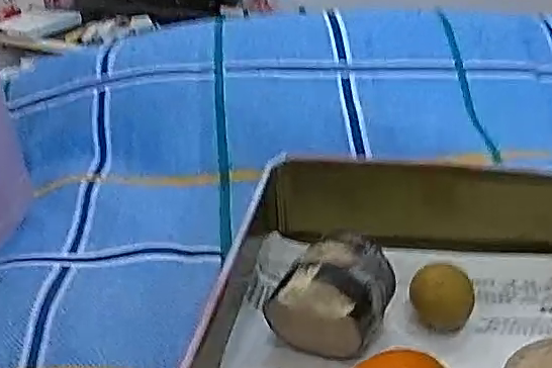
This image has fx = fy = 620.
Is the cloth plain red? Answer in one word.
No

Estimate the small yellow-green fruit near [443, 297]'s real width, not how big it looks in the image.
around 0.026 m

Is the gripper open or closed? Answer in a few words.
Can't tell, gripper not clearly visible.

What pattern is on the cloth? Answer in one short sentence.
The blue cloth has a plaid pattern of crossing white, navy, green and yellow lines.

